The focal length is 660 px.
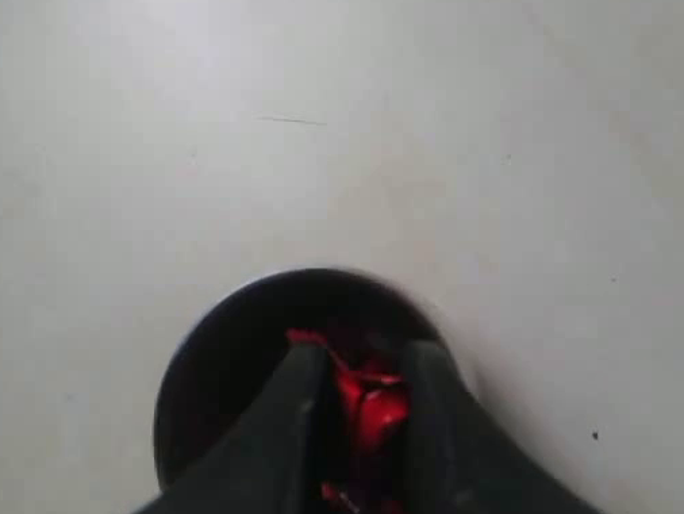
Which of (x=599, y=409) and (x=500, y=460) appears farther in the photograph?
(x=599, y=409)

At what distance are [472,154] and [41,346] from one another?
0.164 m

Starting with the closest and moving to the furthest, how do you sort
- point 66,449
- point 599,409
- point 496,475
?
point 496,475
point 599,409
point 66,449

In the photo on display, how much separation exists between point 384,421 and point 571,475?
4.78 inches

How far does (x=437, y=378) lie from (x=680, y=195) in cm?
15.2

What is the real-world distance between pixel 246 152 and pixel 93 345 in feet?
0.279

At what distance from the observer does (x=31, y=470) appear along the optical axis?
23.3 cm

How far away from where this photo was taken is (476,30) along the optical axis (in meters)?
0.233

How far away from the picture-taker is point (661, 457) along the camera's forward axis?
202mm

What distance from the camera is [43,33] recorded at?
262 millimetres

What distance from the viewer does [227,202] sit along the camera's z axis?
0.780ft

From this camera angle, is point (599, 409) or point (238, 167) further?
point (238, 167)

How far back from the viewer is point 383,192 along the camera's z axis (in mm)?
229

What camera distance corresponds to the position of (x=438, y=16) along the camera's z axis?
23.6 cm

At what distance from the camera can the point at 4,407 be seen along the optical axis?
23.8 centimetres

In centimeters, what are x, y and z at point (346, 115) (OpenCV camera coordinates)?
(0.2, -5.1, 23.6)

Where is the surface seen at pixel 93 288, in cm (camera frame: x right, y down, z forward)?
(-8.7, 1.1, 24.1)

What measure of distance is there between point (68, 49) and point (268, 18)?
0.079m

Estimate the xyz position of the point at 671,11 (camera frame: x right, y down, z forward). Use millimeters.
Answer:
(113, -85, 223)

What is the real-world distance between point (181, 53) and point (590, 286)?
0.554ft

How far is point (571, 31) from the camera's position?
0.227 meters

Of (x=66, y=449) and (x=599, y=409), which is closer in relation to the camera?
(x=599, y=409)

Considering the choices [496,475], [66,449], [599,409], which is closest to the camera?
[496,475]
